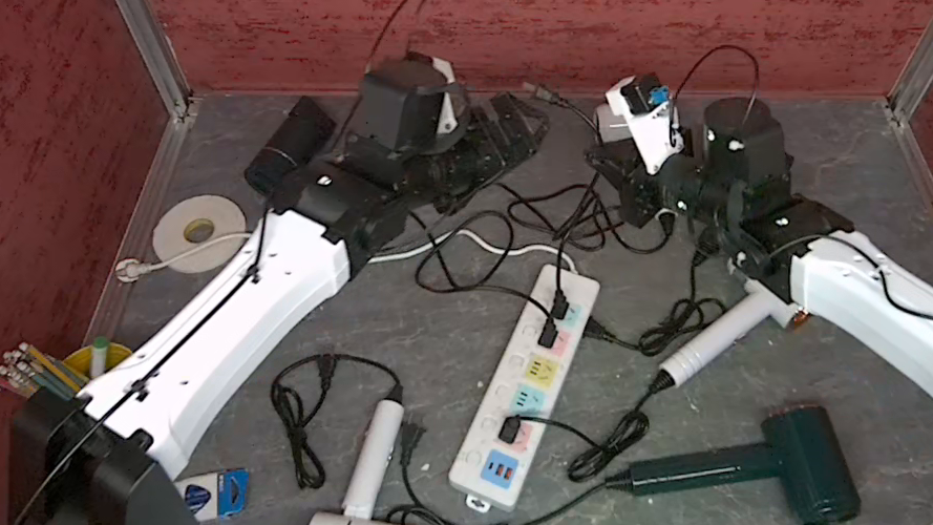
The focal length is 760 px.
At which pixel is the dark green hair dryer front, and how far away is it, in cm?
(800, 442), 83.5 cm
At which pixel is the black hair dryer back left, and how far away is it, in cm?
(277, 166), 107.4 cm
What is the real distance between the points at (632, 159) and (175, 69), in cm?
81.7
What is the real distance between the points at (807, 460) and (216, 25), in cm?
99.7
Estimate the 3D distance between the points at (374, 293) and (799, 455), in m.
0.545
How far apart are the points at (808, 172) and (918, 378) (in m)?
0.652
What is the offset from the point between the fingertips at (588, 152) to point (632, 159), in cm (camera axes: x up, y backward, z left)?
-0.8, 8.3, -3.5
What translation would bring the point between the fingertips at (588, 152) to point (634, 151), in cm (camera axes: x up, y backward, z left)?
-0.1, 9.3, -3.5
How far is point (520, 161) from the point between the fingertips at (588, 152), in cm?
16.6
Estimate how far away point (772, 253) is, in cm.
62.2
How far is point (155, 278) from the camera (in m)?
1.016
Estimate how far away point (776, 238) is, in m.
0.618
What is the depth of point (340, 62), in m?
1.215
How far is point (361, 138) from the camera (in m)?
0.591
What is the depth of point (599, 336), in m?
0.951
